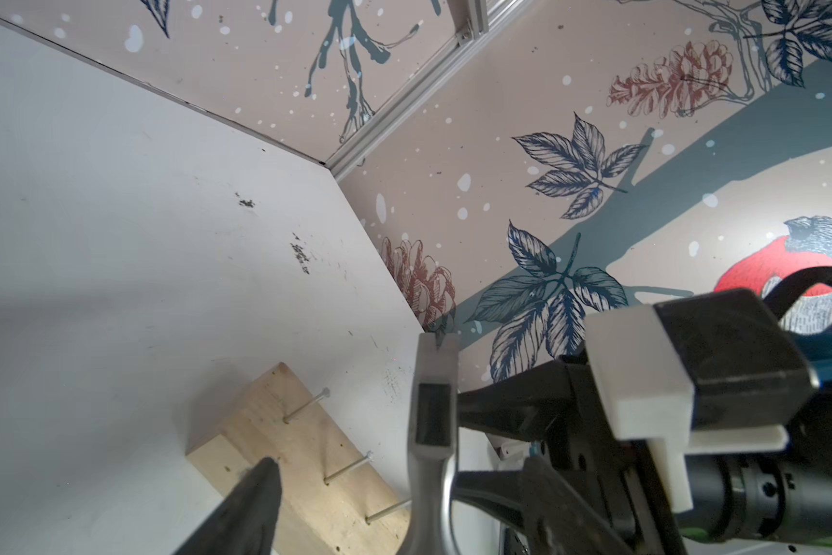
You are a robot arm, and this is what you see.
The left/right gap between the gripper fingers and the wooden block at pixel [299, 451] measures 0.07 m left.
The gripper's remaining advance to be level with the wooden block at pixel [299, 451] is 0.10 m.
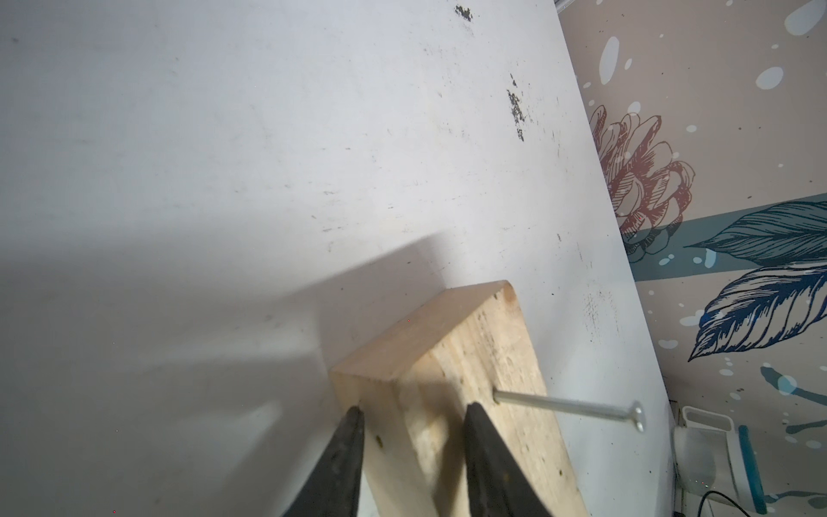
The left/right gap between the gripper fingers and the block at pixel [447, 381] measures 0.01 m right.
